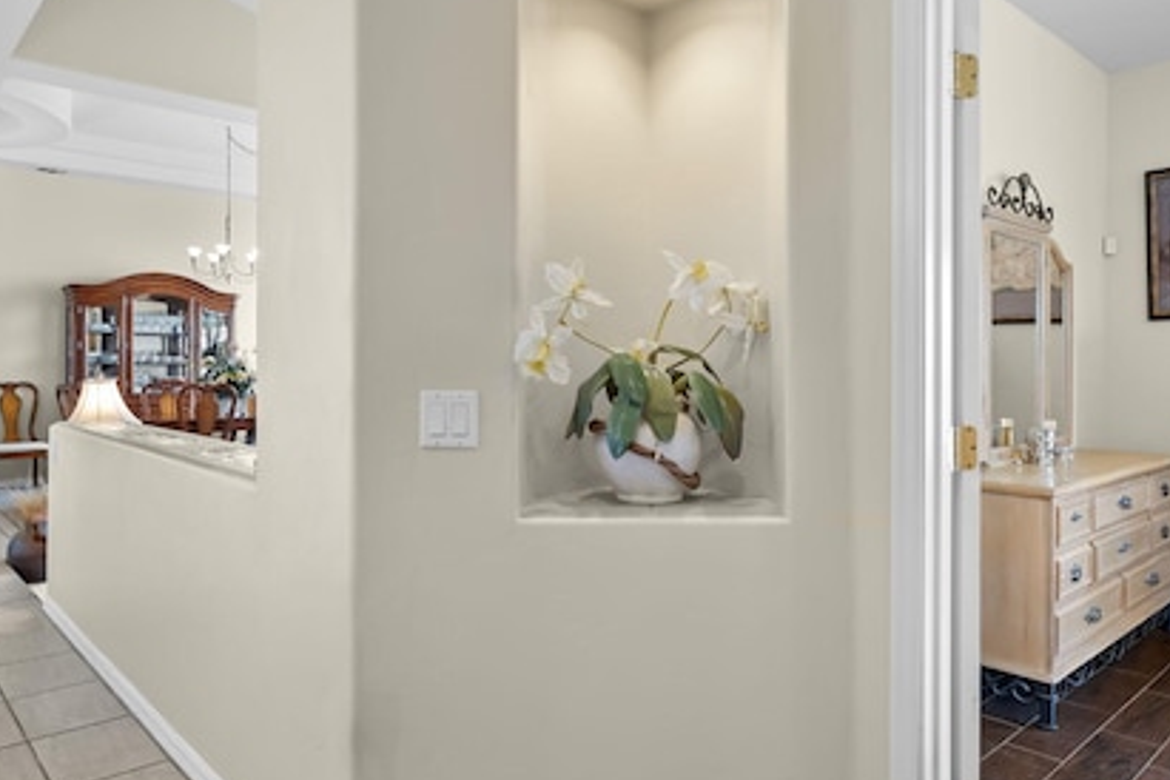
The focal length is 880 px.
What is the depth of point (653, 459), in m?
1.784
